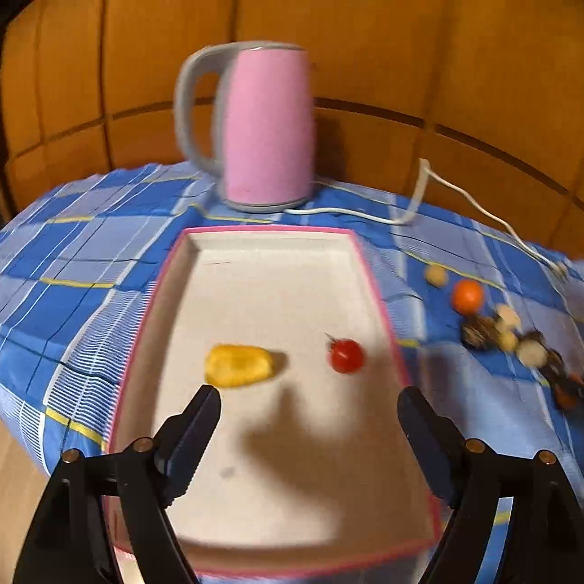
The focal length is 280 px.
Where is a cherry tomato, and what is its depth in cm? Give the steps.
Location: (346, 355)
Edge pixels: (328, 354), (366, 358)
Size in the image = sqrt((366 - 328)**2 + (358 - 354)**2) = 38 px
Real size ~ 2.7 cm
Distance = focal length * real size / size in the image = 280 * 2.7 / 38 = 19.9 cm
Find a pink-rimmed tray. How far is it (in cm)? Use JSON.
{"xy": [369, 274], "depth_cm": 24.9}
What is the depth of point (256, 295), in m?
0.25
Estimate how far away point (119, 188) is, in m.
0.44
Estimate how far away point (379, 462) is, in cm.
15.7
